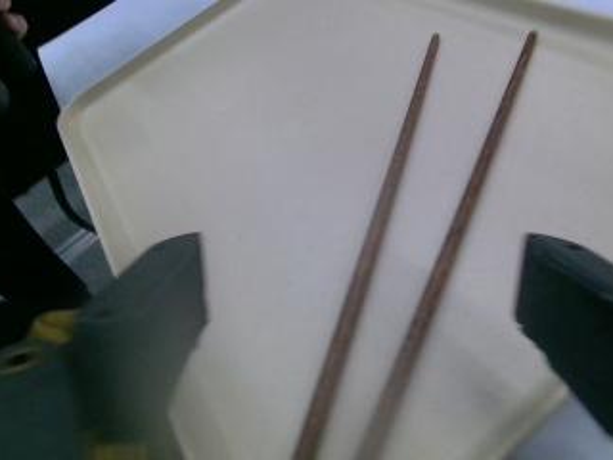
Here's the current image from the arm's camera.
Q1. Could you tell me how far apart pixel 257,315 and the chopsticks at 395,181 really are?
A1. I get 89 millimetres.

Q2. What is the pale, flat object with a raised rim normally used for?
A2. It is normally used for holding or carrying things.

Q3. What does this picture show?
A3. Two brown chopsticks lie side by side on a cream-coloured tray, with dark gripper fingers at the left and right edges of the view.

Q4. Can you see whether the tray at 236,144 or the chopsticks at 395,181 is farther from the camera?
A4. The tray lies farther out.

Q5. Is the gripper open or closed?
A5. It is open.

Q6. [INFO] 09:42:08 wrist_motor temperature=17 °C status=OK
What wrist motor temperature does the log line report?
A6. The log line reports a wrist motor temperature of 17 °C.

